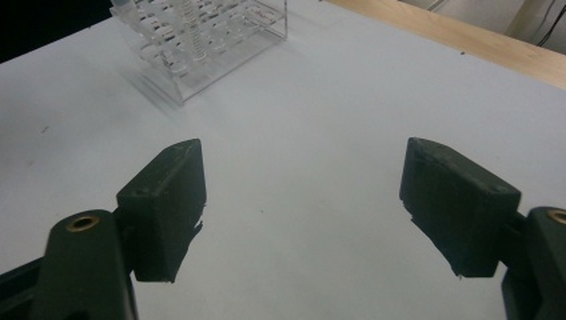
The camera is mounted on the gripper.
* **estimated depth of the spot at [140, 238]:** 7.1 centimeters.
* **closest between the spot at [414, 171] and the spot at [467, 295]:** The spot at [414, 171].
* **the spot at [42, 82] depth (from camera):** 32.2 centimeters.
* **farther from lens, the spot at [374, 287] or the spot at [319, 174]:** The spot at [319, 174].
